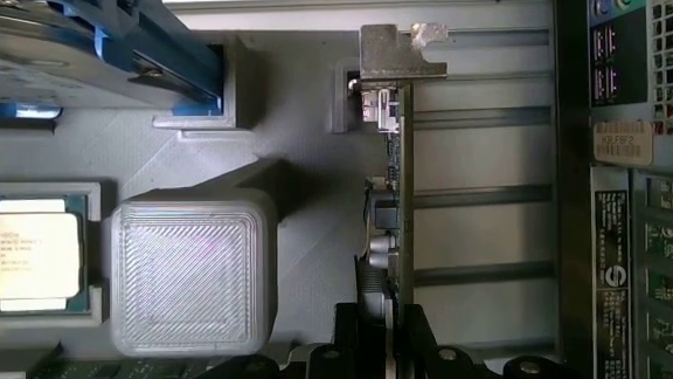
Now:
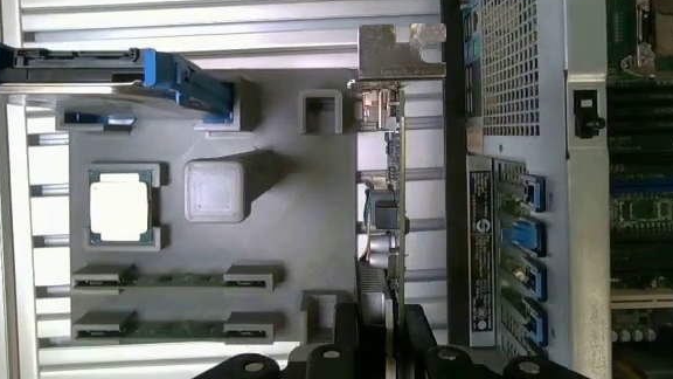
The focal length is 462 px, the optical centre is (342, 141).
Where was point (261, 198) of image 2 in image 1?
hidden
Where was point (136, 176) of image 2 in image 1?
[60, 203]
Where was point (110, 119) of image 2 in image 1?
[19, 110]
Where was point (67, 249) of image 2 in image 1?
out of view
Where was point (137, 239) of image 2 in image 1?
[62, 306]
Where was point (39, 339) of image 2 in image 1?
out of view
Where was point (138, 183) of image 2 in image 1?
[64, 214]
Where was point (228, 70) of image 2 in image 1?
[213, 33]
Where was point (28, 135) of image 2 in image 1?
out of view
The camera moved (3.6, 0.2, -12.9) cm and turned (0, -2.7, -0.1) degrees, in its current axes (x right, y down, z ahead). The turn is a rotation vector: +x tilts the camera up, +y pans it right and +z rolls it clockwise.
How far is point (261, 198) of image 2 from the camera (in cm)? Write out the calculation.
Same point in image 1: hidden, so can't triangulate
Depth ≈ 35.2 cm
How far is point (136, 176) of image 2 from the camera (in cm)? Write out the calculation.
Same point in image 1: (60, 203)
Lens distortion: small
Without the rotation = (60, 203) rotated by (0, 2.7, 0.1) degrees = (89, 201)
Parallax in x = 89 − 136 = -47 px
Pixels from centre = 89 − 342 = -253 px
Depth = (focal length × move right − pixels from centre × move ahead) / parallax = (462 × 3.6 − (-253) × (-12.9)) / (-47) = (1663.2 − 3263.7) / (-47) = -1600.5 / (-47) = 34.1 cm
